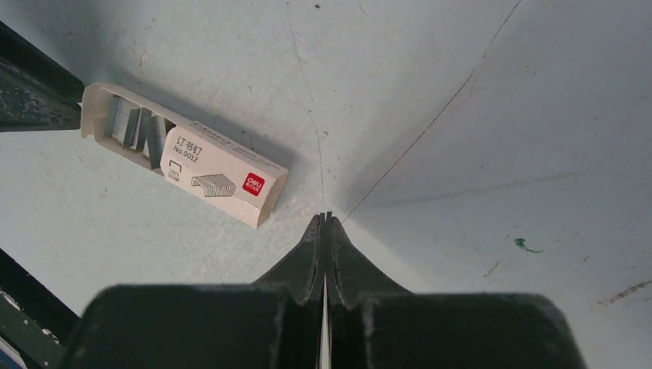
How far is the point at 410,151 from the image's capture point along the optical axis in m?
0.147

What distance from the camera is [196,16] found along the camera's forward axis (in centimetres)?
15.2

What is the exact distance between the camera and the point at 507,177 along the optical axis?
14.1cm

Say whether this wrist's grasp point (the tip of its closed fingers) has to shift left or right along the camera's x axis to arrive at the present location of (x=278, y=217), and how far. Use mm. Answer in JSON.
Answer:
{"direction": "left", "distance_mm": 24}

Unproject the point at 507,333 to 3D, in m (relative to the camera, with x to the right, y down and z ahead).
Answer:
(0.017, 0.014, 0.032)

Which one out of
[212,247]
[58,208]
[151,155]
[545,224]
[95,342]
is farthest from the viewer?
[58,208]

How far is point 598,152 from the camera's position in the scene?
0.130 meters

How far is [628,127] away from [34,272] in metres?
0.352

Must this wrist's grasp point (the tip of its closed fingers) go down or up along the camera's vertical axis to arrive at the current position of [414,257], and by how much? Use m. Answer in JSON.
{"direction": "down", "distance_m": 0.019}

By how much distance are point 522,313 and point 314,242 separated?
78 millimetres

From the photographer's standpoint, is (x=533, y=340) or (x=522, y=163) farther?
(x=522, y=163)

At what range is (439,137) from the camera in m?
0.142

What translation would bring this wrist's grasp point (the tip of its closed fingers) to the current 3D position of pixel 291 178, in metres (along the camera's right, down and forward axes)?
(-0.017, -0.020, 0.015)

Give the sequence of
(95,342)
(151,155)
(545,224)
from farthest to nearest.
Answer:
(151,155) > (545,224) > (95,342)

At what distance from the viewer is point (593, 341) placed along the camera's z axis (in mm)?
153

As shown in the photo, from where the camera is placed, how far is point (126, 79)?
170 millimetres

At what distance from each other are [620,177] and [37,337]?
1.247ft

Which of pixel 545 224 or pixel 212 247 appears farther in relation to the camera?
pixel 212 247

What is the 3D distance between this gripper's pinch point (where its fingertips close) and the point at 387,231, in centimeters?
3.3

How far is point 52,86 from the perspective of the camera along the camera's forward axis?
151 millimetres

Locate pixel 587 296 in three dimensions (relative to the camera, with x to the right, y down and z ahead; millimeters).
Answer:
(116, 50, 147)

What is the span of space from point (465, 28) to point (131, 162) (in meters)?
0.180

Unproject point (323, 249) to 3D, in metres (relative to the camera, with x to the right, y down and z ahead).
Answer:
(-0.002, 0.020, 0.101)

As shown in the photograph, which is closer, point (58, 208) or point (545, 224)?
point (545, 224)

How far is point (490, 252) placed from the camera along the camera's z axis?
15.2 centimetres

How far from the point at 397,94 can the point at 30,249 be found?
0.868 feet

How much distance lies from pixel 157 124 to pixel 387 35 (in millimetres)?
114
